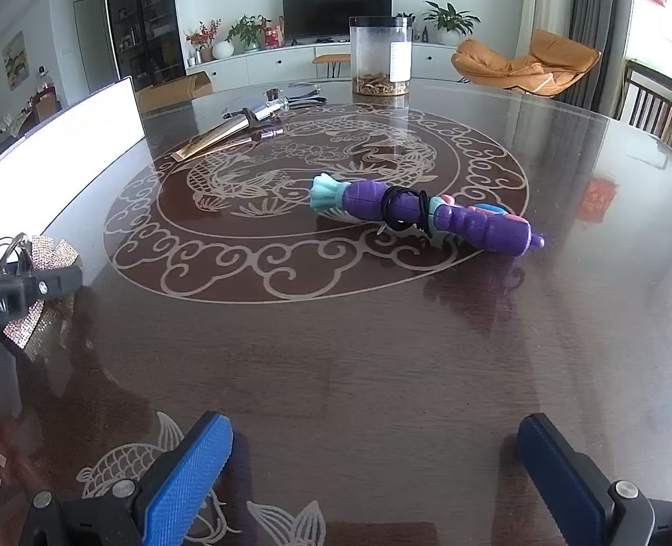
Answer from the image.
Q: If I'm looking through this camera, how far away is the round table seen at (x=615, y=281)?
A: 15cm, roughly.
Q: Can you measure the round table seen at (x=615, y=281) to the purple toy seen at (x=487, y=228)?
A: They're about 10cm apart.
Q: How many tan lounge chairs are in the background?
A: There is one tan lounge chair.
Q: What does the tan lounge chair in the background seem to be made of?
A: It seems to be covered in leather or something like it.
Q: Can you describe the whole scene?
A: A glossy dark table with pale decorative patterns fills most of the view, with a purple and teal object, a clear container and some slim tools on it. Two gripper fingers reach in from the bottom of the photo. Behind the table is a living area with a white cabinet, plants, a television and a tan lounge chair.
